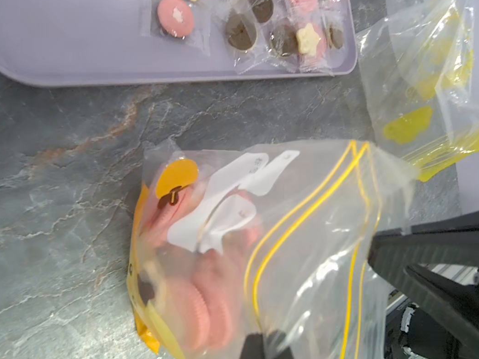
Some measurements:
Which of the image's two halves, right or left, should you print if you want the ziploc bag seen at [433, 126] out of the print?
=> Left
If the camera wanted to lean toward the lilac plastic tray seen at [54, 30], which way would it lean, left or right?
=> Left
